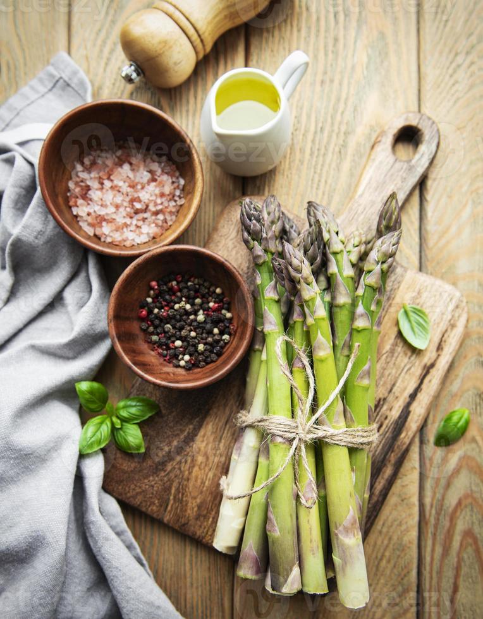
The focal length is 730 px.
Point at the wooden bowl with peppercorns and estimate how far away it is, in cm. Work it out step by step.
Position in the image: (181, 317)
Edge pixels: (109, 302), (252, 331)
Span in pixels = sqrt((252 - 109)**2 + (331 - 302)**2) = 146 px
True span ~ 8.4 cm
Distance from the camera = focal length * true span / span in pixels = 730 * 8.4 / 146 = 42.0 cm
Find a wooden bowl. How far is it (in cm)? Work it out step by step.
Position in the image: (105, 134)
Edge pixels: (41, 155), (201, 171)
Span in pixels = sqrt((201 - 41)**2 + (171 - 155)**2) = 161 px
True span ~ 9.4 cm
Distance from the camera = focal length * true span / span in pixels = 730 * 9.4 / 161 = 42.6 cm
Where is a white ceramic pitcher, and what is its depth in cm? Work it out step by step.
Position in the image: (250, 117)
Edge pixels: (221, 167), (296, 51)
Span in pixels = sqrt((296 - 221)**2 + (167 - 51)**2) = 138 px
True span ~ 8.0 cm
Distance from the camera = focal length * true span / span in pixels = 730 * 8.0 / 138 = 42.3 cm
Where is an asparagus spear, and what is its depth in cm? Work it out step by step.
Position in the image: (278, 391)
Edge pixels: (265, 199), (287, 590)
Span in pixels = sqrt((287 - 265)**2 + (590 - 199)**2) = 392 px
True span ~ 20.8 cm
Distance from the camera = focal length * true span / span in pixels = 730 * 20.8 / 392 = 38.7 cm
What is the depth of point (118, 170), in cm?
43.8
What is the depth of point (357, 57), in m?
0.455
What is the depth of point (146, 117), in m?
0.421
